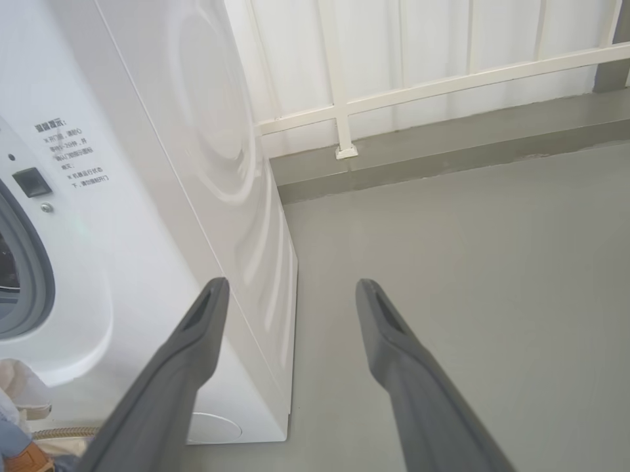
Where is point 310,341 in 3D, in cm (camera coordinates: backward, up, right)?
(-63.7, -21.5, -0.9)

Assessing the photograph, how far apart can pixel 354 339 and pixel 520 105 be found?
1052 mm

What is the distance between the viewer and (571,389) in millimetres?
458

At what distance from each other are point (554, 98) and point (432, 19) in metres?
0.515

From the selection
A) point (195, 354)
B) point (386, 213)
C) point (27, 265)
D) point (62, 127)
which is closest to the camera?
point (195, 354)

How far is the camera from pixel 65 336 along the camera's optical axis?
341 mm

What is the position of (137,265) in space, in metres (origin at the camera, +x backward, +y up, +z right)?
(-0.257, -0.025, -0.149)

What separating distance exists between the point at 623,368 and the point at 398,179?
2.424 feet

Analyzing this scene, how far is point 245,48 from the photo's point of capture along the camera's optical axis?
1016mm

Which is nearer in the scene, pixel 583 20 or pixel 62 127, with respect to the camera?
pixel 62 127

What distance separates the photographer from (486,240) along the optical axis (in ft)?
2.541

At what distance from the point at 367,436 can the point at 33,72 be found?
54.0cm

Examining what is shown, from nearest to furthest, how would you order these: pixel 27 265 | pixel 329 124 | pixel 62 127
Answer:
pixel 62 127 → pixel 27 265 → pixel 329 124

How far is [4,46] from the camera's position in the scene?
16.9cm

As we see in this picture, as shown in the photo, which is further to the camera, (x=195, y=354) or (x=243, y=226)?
(x=243, y=226)

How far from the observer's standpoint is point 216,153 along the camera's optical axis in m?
0.380

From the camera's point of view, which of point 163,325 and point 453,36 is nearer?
point 163,325

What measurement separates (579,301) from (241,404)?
0.594m

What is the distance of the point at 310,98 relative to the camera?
110.5 centimetres

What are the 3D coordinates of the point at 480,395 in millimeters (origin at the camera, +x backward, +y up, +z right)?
(-476, -237, 245)

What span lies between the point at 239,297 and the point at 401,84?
97.7cm

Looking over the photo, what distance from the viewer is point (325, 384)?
0.547 m

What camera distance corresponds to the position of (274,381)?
45.0 cm
